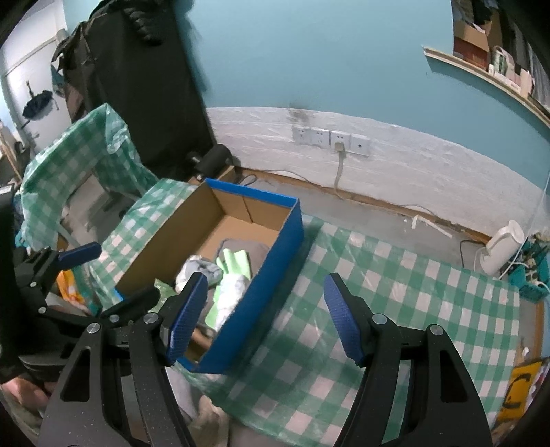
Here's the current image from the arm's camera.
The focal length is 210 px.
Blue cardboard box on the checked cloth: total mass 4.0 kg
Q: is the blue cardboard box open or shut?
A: Open
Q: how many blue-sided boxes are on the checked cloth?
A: Just one
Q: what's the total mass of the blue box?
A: The blue box has a total mass of 4.0 kg.
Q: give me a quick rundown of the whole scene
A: A table with a green and white checked cover stands against a wall that's light blue above and white below. On it there's an open cardboard box with blue outer sides holding some crumpled cloth-like items, and a white kettle-like object sits at the right. Black gripper parts show along the bottom and left, and a large dark bag or garment hangs at the upper left.
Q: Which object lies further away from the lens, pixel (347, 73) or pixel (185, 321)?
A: Pixel (347, 73)
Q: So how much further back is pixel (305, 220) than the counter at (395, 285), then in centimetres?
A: 11.9 cm
